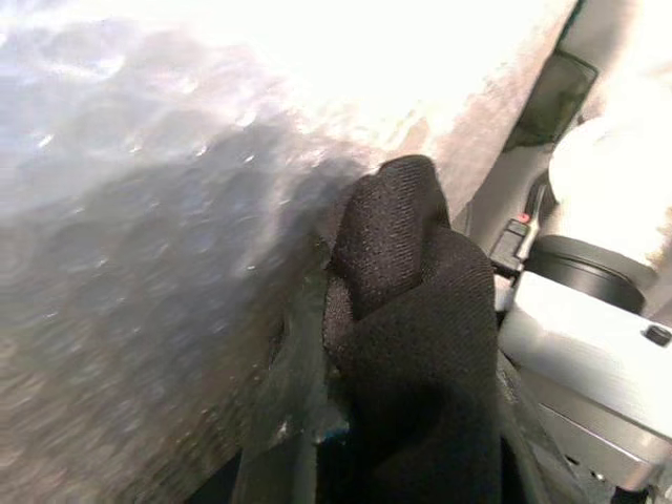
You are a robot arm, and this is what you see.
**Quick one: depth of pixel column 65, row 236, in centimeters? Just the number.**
6.7

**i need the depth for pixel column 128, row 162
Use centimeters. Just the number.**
6.8

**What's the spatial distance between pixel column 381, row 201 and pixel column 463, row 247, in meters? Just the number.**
0.016

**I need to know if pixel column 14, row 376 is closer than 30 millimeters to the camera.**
no

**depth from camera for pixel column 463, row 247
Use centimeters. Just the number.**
7.1

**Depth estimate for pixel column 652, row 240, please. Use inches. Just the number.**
6.4

